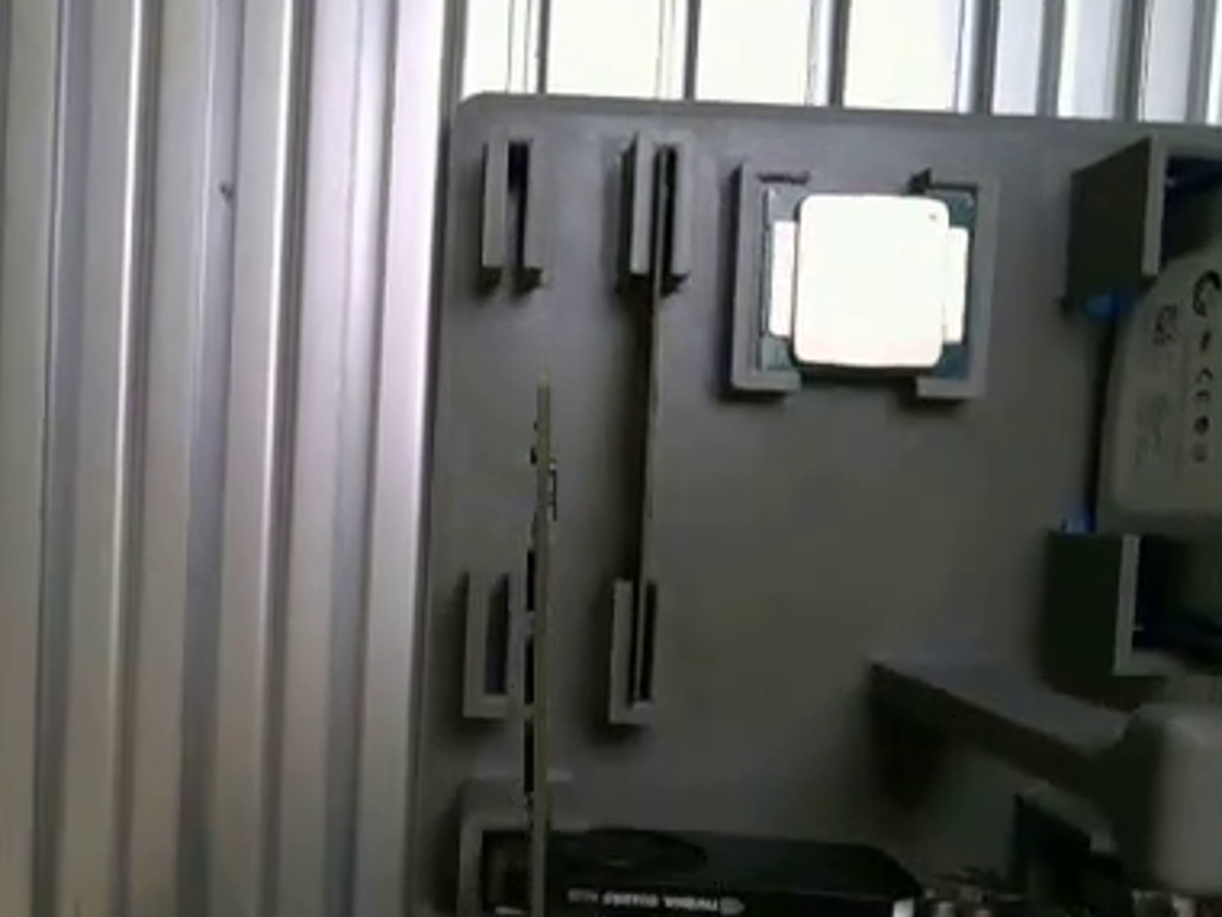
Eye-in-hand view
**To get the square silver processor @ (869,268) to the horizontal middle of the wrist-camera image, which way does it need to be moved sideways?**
left

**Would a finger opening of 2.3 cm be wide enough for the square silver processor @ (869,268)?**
no

